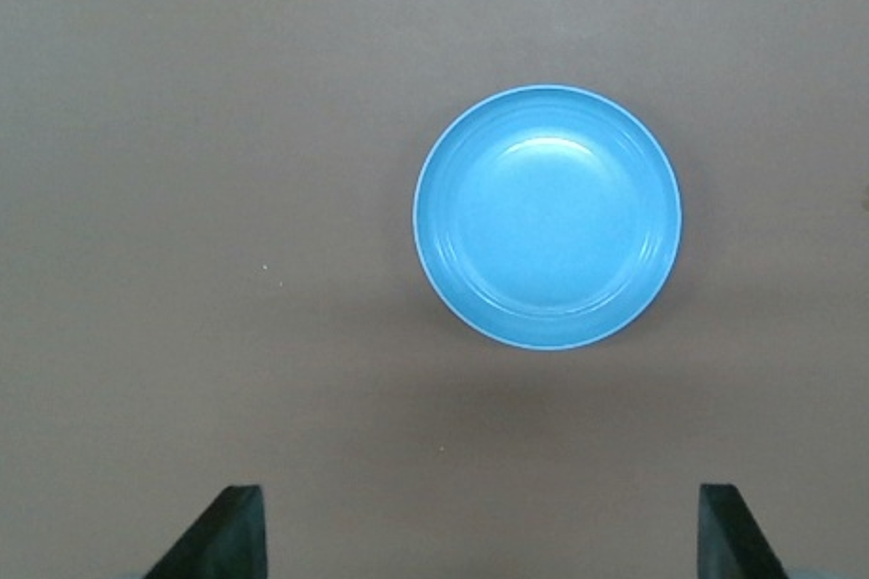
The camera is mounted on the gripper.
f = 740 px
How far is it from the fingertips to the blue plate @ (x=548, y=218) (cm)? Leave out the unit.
40.5
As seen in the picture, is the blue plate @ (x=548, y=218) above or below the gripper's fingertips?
above
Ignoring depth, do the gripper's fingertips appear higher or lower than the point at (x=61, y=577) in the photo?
higher
